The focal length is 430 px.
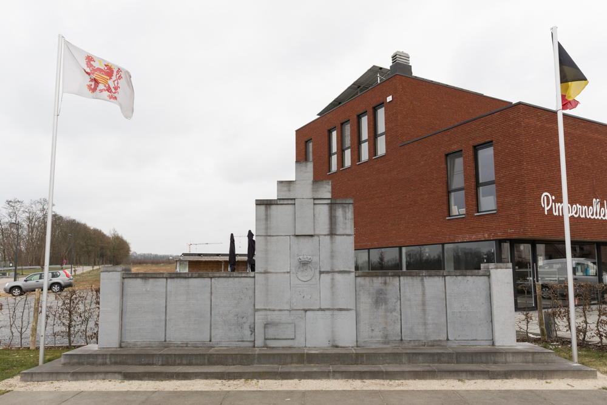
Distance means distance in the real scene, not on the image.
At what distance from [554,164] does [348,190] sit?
10477 millimetres

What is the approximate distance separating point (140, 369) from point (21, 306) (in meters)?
21.0

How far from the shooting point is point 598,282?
62.0 ft

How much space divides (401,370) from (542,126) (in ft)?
41.9

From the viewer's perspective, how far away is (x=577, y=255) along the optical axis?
18547 millimetres

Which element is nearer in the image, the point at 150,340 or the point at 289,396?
the point at 289,396

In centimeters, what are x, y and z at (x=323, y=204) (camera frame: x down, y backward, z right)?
(4, -886, 40)

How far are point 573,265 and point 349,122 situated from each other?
1291 centimetres

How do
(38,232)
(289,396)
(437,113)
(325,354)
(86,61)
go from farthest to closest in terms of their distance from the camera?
(38,232) > (437,113) > (86,61) > (325,354) > (289,396)

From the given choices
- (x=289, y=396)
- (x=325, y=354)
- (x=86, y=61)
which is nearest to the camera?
(x=289, y=396)

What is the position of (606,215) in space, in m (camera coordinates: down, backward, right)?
(0.53, -17.94, 12.51)

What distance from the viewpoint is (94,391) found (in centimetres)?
680

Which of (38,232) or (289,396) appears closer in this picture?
(289,396)

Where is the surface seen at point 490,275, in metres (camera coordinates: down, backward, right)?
(1.46, -8.62, 3.70)

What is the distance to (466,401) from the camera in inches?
242

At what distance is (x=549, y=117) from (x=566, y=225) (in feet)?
31.9

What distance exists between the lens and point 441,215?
18.4 meters

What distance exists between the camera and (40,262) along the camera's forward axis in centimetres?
6900

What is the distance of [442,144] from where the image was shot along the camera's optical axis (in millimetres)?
18531

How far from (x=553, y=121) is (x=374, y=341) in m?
12.8

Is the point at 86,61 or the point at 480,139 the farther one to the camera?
the point at 480,139

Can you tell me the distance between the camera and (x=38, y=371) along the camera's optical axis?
7496mm

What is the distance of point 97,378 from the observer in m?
7.45
